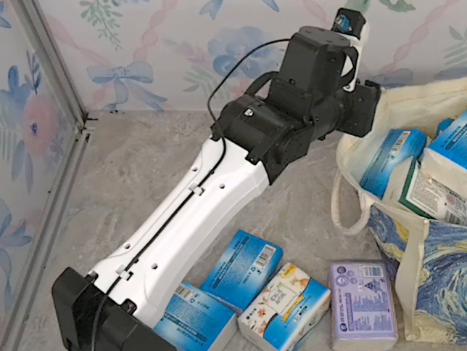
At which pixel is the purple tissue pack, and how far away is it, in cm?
(361, 285), 91.1 cm
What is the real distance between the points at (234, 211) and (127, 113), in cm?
83.3
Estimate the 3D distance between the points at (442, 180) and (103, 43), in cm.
75.2
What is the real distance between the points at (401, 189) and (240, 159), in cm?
36.5
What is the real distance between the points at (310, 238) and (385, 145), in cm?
23.4
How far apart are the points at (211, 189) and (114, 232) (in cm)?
61.5
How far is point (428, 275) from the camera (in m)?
0.801
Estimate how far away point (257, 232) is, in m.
1.046
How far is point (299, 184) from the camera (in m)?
1.106
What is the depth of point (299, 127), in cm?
54.0
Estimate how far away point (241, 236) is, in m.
0.957
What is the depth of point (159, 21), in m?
1.087
